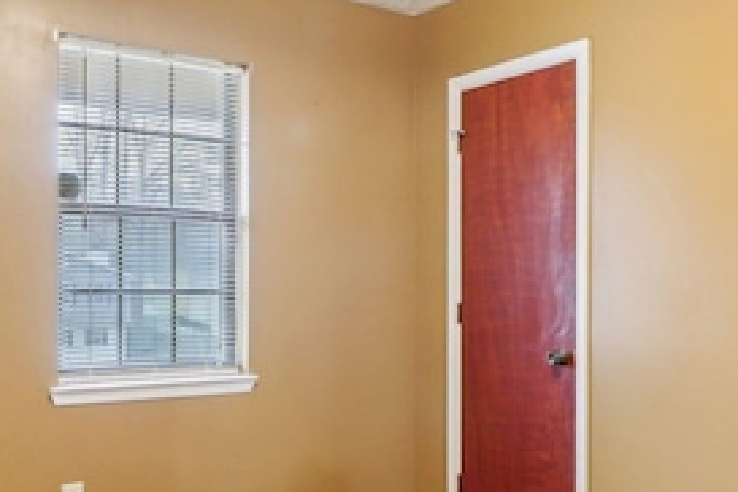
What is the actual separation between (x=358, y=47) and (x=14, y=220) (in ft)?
6.18

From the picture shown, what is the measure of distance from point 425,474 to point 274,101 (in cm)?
198

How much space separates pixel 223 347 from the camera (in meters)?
3.54

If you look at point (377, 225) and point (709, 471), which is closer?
point (709, 471)

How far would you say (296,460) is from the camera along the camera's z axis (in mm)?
3656

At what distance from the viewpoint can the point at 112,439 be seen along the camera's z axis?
311cm

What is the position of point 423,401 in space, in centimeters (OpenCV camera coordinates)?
(26, 80, 409)

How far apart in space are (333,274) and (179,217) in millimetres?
829

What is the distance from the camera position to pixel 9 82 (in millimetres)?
2952

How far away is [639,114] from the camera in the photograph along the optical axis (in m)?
3.24

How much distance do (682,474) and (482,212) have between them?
4.64 ft

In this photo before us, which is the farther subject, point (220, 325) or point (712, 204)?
point (220, 325)

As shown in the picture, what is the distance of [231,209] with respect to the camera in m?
3.57

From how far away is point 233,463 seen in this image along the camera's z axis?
3448 millimetres

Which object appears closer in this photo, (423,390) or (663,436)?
(663,436)

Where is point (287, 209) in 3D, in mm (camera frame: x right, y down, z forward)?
(-386, -161, 3712)

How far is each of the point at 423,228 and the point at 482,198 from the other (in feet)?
1.41

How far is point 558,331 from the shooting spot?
3.45 metres

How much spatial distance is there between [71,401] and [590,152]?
2.29 m

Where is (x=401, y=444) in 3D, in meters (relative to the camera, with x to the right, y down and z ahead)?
(0.15, 1.02, 4.06)

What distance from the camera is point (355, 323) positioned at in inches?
155
